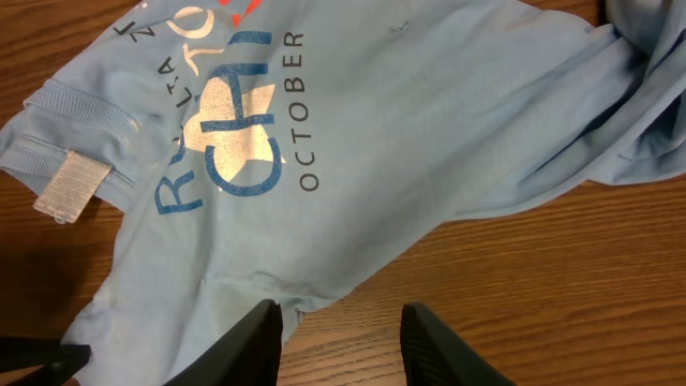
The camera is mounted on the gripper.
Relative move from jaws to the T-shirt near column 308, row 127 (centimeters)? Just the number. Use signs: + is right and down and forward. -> -2.6, -0.5, +19.3
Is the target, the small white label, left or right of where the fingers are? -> left
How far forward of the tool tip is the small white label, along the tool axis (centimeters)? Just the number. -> 17.3
